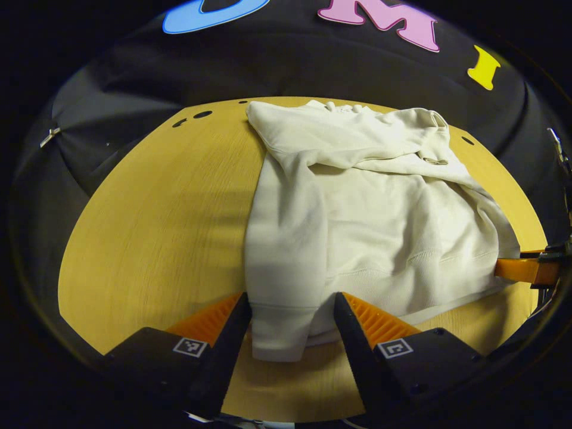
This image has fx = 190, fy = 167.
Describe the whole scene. A cream long-sleeved garment lies partly folded on a light wooden table, with a gripper's fingers around its near end and another orange-tipped gripper at its right side. Behind the table is black fabric with blue, pink and yellow cut-out letters on it.
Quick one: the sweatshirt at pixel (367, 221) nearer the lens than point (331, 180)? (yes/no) yes
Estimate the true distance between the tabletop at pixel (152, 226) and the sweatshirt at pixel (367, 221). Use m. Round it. 0.24 m
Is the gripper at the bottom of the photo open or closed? The gripper is open, with its two fingers apart.
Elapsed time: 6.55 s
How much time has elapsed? The elapsed time is 6.55 s.
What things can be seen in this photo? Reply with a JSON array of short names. ["cream garment", "wooden table", "gripper fingers", "black fabric backdrop", "colorful cut-out letters"]
